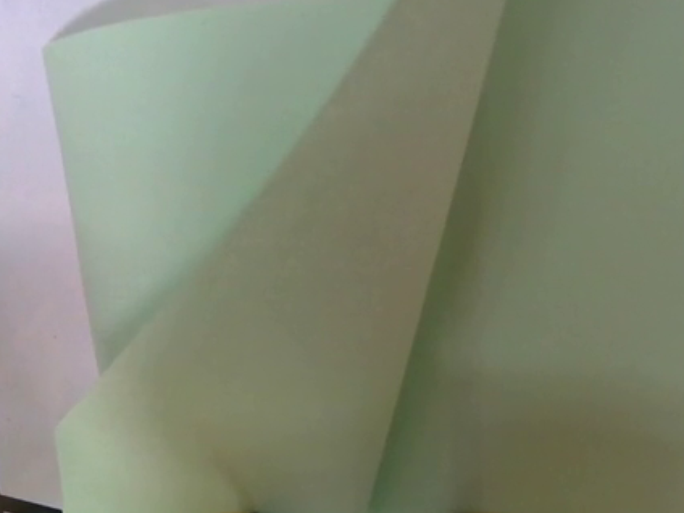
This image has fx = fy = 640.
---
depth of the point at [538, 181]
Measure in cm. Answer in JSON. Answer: {"answer_cm": 7.5}
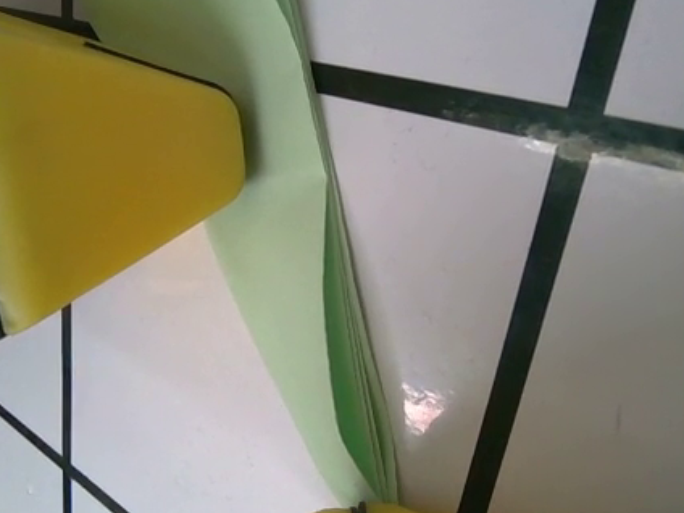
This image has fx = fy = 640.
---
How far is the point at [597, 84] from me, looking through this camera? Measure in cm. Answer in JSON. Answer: {"answer_cm": 6.8}
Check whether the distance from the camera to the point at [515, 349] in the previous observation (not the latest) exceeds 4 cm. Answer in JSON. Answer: {"answer": true}
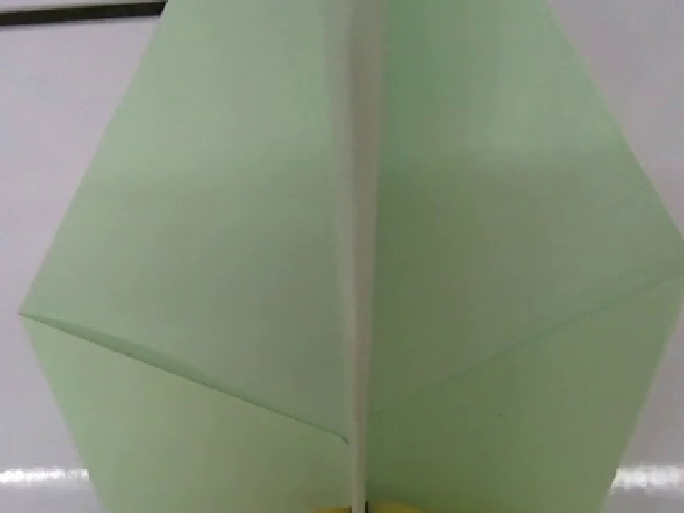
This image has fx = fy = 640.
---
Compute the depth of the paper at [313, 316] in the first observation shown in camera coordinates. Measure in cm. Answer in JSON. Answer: {"answer_cm": 8.7}
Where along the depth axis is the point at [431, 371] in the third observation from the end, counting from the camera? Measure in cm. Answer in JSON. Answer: {"answer_cm": 8.3}
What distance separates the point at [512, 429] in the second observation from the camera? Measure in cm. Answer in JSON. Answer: {"answer_cm": 7.9}
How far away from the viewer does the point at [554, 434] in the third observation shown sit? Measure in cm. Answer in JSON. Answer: {"answer_cm": 10.2}
